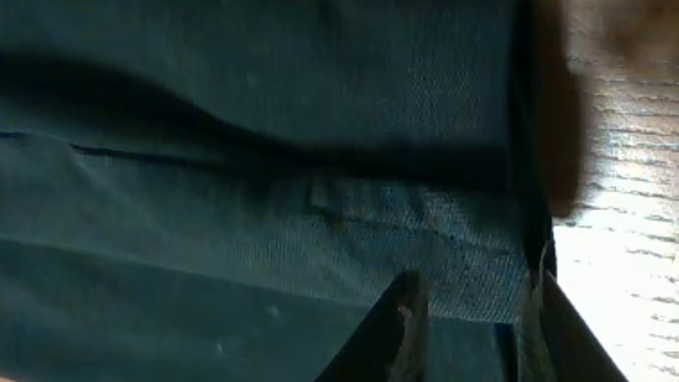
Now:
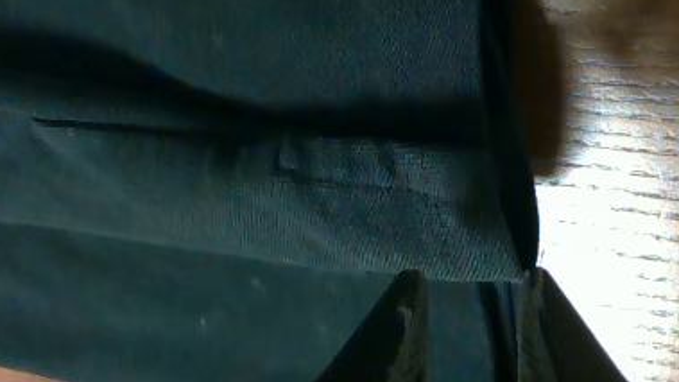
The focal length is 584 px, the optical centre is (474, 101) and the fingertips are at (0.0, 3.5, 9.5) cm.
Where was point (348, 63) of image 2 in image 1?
[378, 107]
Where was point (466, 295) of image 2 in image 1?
[482, 330]
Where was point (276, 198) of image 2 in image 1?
[306, 234]
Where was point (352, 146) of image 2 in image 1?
[382, 188]
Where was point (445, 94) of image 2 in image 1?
[471, 140]
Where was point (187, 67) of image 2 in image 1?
[221, 104]
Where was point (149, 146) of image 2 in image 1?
[184, 178]
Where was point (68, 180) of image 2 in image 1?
[101, 206]
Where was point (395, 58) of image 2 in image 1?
[424, 105]
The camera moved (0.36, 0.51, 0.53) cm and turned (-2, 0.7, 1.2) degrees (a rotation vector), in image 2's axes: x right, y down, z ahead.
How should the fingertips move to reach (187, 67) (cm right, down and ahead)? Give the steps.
Same point in image 1: (221, 104)
Lens distortion: small
Corrected for the turn = (221, 104) rotated by (2, -0.7, -1.2) degrees = (212, 89)
Parallax in x = 212 − 187 = 25 px
Pixels from centre = 212 − 474 = -262 px
Depth = (focal length × move right − pixels from centre × move ahead) ÷ parallax = (584 × 0.36 − (-262) × 0.53) ÷ 25 = (210.24 − (-138.86)) ÷ 25 = 349.1 ÷ 25 = 14.0 cm
Right of the camera = (x − centre x) × depth ÷ focal length = (187 − 474) × 14.0 ÷ 584 = -6.9 cm
Down from the camera = (y − centre y) × depth ÷ focal length = (67 − 101) × 14.0 ÷ 584 = -0.8 cm
Offset = (right, down, depth) − fingertips = (-6.9, -0.8, 14.0) − (0.0, 3.5, 9.5) = (-6.9, -4.3, 4.5) cm
If I closed now, would that point be between the fingertips? no
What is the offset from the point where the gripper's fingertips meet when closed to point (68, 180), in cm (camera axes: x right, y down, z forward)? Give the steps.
Same point in image 1: (101, 206)
Lens distortion: small
Corrected for the turn = (101, 206) rotated by (2, -0.7, -1.2) degrees = (95, 194)
Parallax in x = 95 − 68 = 27 px
Pixels from centre = 95 − 474 = -379 px
Depth = (focal length × move right − pixels from centre × move ahead) ÷ parallax = (584 × 0.36 − (-379) × 0.53) ÷ 27 = (210.24 − (-200.87)) ÷ 27 = 411.11 ÷ 27 = 15.2 cm
Right of the camera = (x − centre x) × depth ÷ focal length = (68 − 474) × 15.2 ÷ 584 = -10.6 cm
Down from the camera = (y − centre y) × depth ÷ focal length = (180 − 101) × 15.2 ÷ 584 = 2.1 cm
Offset = (right, down, depth) − fingertips = (-10.6, 2.1, 15.2) − (0.0, 3.5, 9.5) = (-10.6, -1.4, 5.7) cm
If I closed now, would that point be between the fingertips? no
